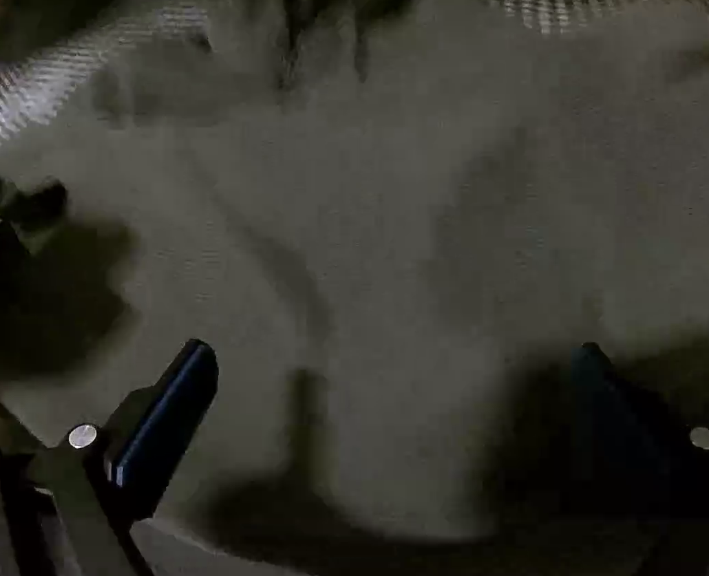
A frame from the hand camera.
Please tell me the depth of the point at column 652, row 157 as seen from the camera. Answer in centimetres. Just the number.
14.8
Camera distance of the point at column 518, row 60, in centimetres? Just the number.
18.6
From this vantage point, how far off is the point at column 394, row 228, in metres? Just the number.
0.176
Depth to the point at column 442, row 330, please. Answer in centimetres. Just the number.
15.3
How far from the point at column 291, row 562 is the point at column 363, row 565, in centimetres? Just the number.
2.8
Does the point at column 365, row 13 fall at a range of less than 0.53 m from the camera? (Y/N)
Y
